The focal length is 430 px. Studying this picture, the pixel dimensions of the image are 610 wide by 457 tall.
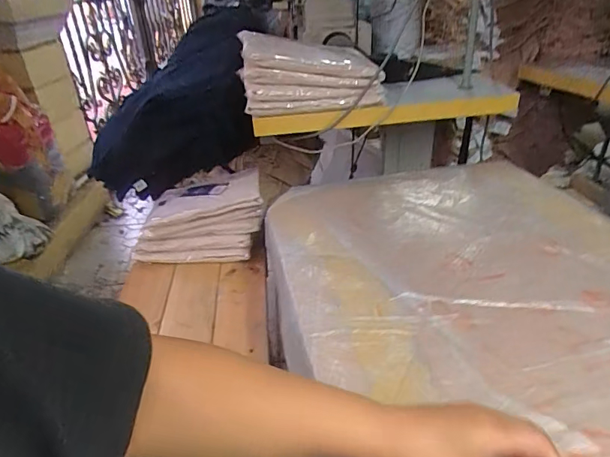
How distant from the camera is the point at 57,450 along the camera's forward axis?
20.1 centimetres

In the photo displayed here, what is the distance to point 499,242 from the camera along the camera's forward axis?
0.600 m

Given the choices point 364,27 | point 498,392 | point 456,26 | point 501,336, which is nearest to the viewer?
point 498,392

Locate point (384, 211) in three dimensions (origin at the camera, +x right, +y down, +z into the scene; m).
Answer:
(0.128, -0.027, 0.694)

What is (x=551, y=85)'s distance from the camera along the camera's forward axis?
108.2cm

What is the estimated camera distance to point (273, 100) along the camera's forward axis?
80.2cm

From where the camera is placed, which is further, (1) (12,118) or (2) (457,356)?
(1) (12,118)

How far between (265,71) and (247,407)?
0.618 meters

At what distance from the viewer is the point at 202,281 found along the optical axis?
92.0cm

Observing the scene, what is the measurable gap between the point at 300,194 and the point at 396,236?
0.200 meters

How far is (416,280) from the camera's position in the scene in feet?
1.765

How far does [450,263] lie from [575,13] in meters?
0.948

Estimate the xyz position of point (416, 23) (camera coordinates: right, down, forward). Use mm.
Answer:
(272, -498, 1050)

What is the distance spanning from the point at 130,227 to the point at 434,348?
170.1 centimetres

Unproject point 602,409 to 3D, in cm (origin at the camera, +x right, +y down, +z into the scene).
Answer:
(26.3, 16.0, 37.9)

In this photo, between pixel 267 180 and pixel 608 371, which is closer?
pixel 608 371

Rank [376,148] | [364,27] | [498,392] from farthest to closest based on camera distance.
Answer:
[376,148]
[364,27]
[498,392]

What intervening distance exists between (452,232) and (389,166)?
393 millimetres

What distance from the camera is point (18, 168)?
5.066ft

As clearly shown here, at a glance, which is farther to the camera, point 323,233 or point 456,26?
point 456,26

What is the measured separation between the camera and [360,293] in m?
0.526

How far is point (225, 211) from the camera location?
920mm

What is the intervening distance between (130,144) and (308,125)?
1.567ft
